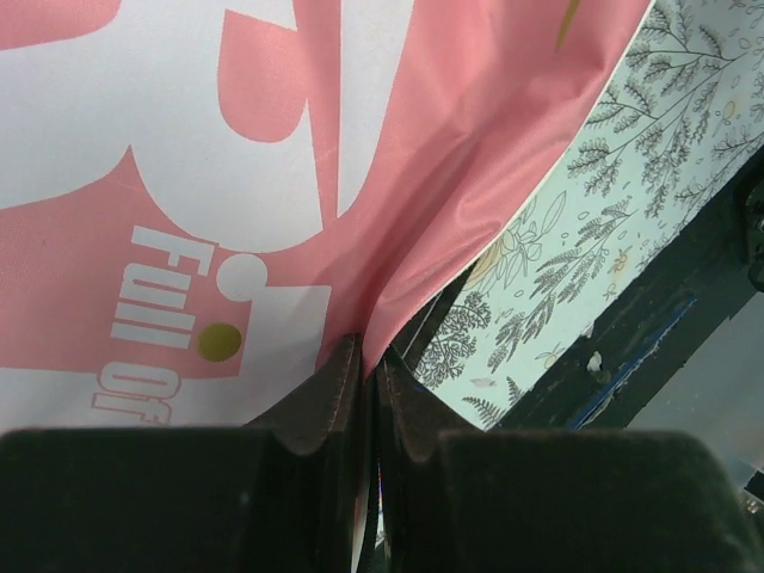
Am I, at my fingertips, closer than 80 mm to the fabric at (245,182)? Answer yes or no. yes
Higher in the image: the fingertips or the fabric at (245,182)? the fabric at (245,182)
